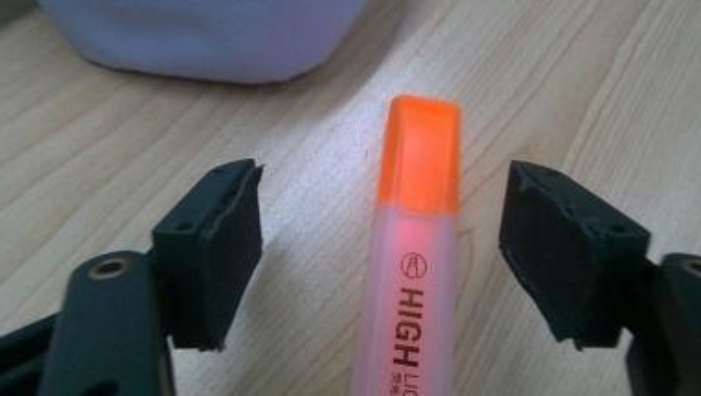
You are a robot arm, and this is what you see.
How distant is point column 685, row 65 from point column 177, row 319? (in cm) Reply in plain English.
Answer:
It comes to 20.6 centimetres.
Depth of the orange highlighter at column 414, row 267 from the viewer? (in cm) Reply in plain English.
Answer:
Somewhere near 10.7 centimetres.
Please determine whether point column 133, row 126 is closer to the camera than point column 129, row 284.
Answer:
no
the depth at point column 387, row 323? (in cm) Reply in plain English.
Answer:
Approximately 10.1 centimetres.
